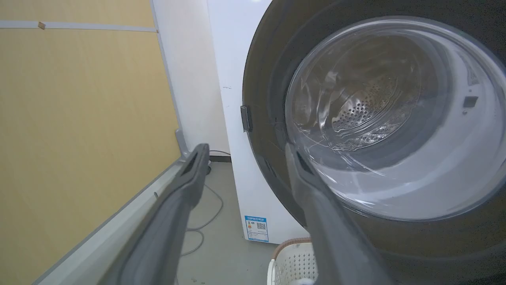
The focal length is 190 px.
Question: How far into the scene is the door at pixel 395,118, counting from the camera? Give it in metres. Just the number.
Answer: 0.415

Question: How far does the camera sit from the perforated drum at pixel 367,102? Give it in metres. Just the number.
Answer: 0.421

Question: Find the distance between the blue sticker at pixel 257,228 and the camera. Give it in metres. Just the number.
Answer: 0.617

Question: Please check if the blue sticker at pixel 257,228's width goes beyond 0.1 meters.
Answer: No.

